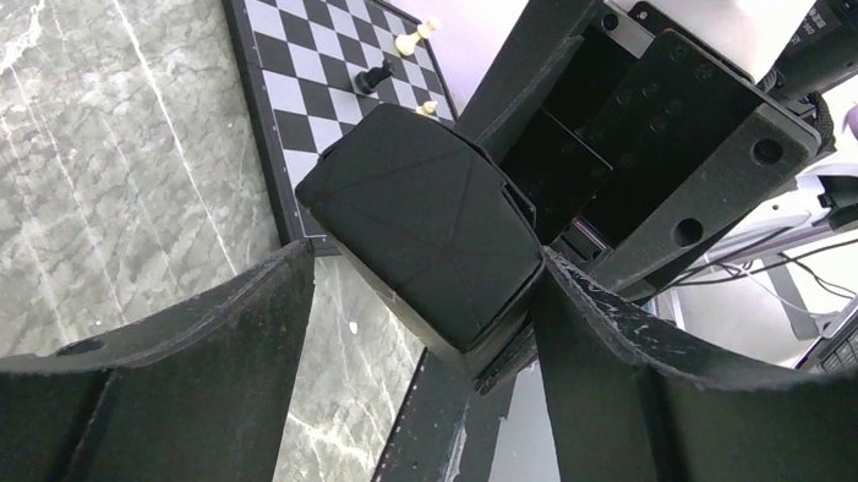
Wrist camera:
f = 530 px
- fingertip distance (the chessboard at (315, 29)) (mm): 407
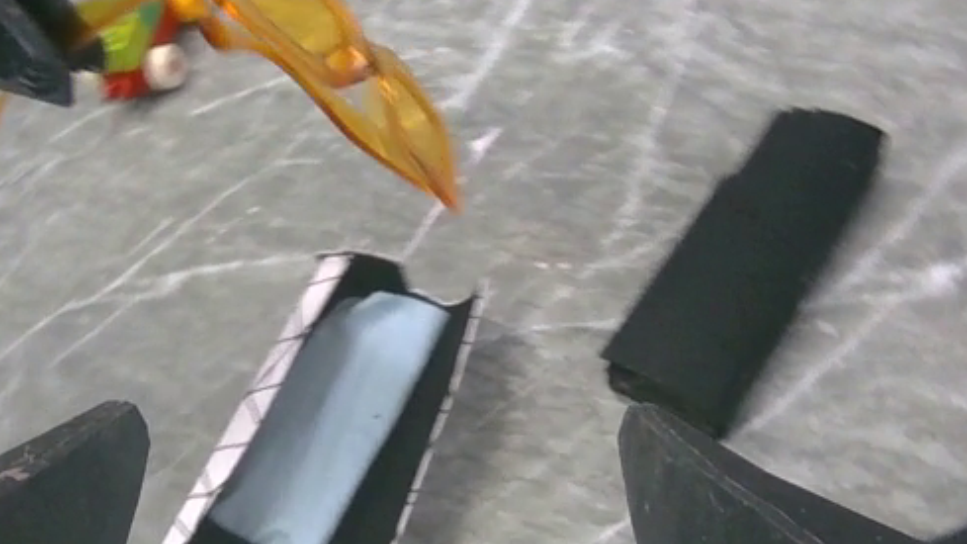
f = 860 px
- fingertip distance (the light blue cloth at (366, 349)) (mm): 271
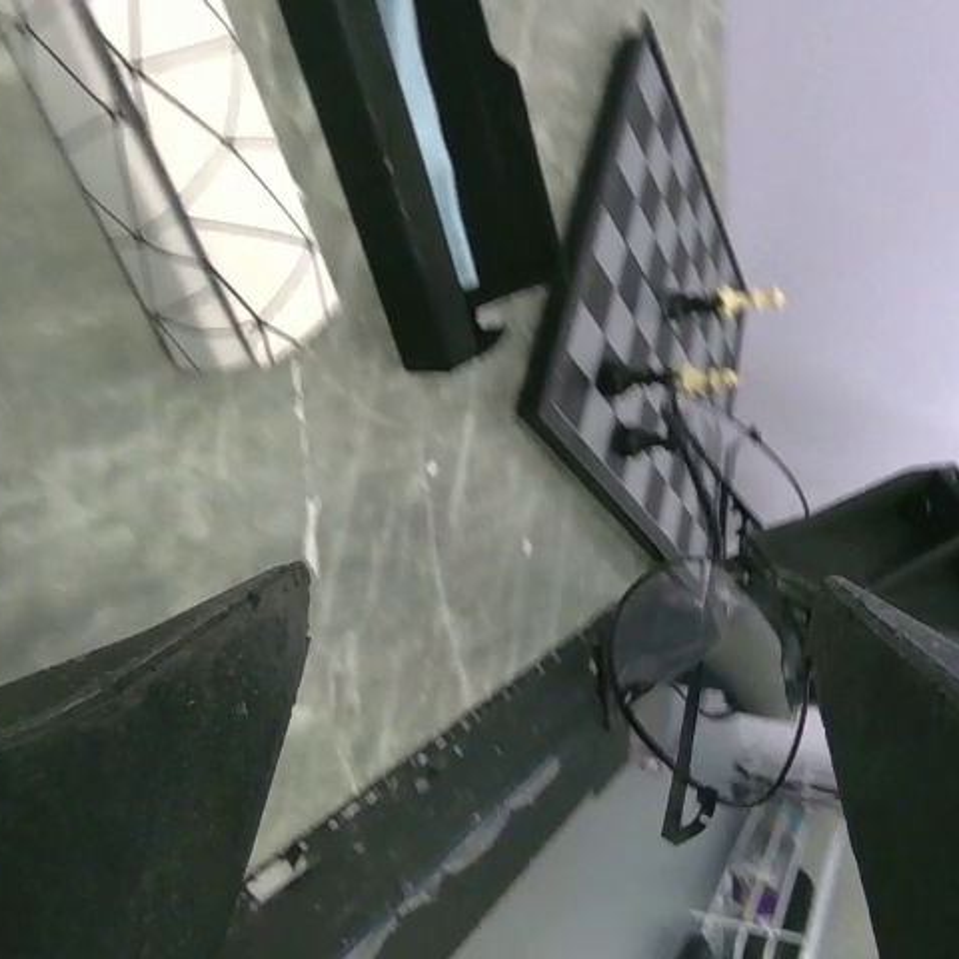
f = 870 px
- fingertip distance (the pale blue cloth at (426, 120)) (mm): 297
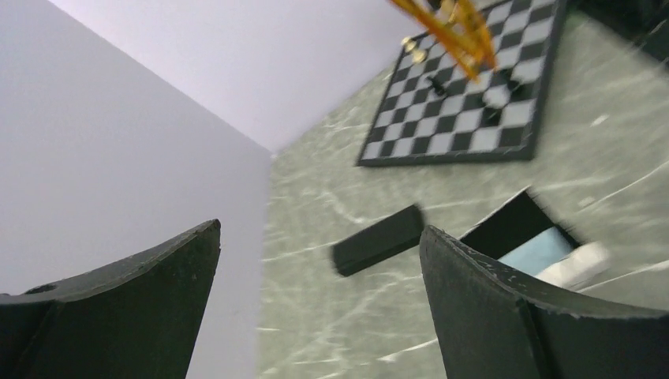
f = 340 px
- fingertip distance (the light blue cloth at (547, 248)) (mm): 323
